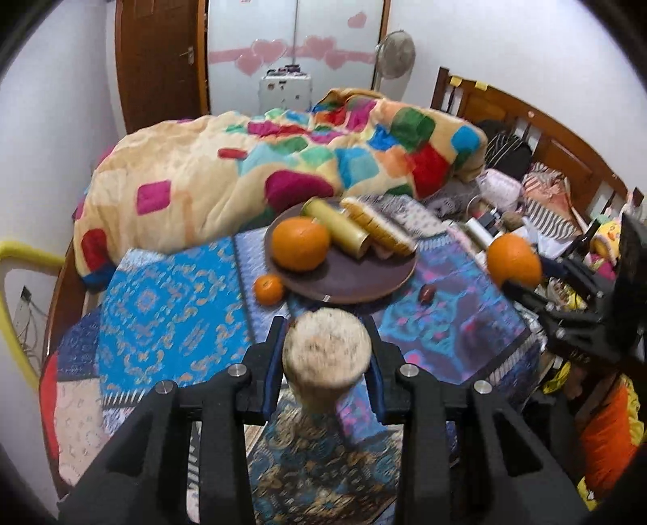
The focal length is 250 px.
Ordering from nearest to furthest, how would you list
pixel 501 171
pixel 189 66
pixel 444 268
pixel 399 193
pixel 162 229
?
pixel 444 268
pixel 162 229
pixel 399 193
pixel 501 171
pixel 189 66

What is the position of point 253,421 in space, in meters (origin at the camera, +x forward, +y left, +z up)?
(0.066, 0.023, -0.052)

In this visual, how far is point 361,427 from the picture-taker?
0.572ft

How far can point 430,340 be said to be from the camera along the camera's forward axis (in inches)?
9.34

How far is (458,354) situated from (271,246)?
0.779 ft

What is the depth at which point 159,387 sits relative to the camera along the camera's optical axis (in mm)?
61

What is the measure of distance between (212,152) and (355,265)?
50.4cm

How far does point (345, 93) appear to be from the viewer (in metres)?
0.93

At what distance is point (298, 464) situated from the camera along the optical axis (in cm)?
15.0

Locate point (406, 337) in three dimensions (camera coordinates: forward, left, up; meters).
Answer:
(0.240, -0.085, -0.080)

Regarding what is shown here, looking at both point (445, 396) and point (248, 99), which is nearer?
point (445, 396)

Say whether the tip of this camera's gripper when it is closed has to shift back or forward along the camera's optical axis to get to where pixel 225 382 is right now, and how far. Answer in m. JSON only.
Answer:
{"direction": "back", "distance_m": 0.061}

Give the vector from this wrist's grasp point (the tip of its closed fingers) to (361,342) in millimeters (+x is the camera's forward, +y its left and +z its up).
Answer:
(-34, -15, 2)

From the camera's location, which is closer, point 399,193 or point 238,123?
point 399,193

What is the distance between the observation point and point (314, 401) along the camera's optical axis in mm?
107

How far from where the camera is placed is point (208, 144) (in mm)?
633

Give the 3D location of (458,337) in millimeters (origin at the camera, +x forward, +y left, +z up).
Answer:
(241, -150, -87)

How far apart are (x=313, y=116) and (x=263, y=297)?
3.287ft

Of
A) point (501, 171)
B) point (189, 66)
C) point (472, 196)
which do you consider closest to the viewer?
point (472, 196)

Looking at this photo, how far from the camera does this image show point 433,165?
2.041 feet

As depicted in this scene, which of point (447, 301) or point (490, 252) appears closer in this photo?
point (490, 252)

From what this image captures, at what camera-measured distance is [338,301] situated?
24.4cm

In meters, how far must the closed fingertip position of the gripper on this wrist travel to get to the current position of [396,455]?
0.14

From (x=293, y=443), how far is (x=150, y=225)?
49.4 centimetres

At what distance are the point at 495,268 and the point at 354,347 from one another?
15.9 centimetres

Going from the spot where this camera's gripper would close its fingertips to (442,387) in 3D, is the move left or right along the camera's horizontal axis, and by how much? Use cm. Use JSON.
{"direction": "right", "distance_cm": 4.1}

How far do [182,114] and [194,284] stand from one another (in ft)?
8.21
